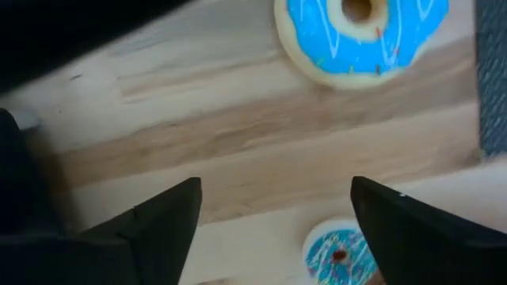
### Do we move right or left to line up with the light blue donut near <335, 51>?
right

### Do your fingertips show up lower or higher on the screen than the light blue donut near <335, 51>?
Lower

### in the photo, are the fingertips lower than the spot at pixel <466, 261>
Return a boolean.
False

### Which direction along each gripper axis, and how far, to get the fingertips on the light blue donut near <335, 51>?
0.029 m to the right / 0.056 m up / 0.038 m forward

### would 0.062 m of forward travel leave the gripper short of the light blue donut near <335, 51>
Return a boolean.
False

